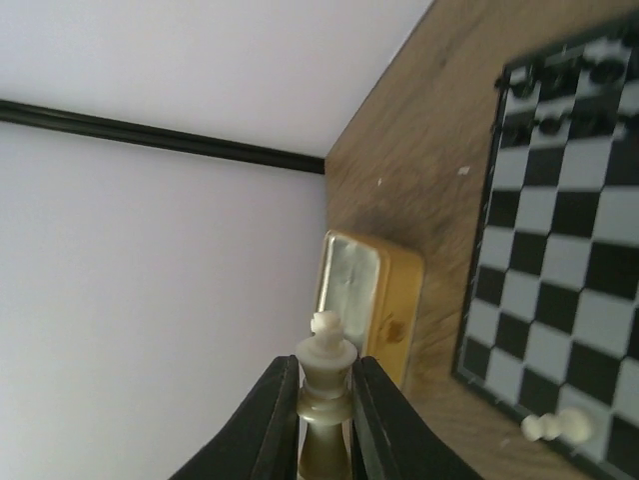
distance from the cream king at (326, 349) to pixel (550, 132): 26.9 cm
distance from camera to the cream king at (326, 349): 9.2 cm
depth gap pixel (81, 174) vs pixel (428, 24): 21.7 cm
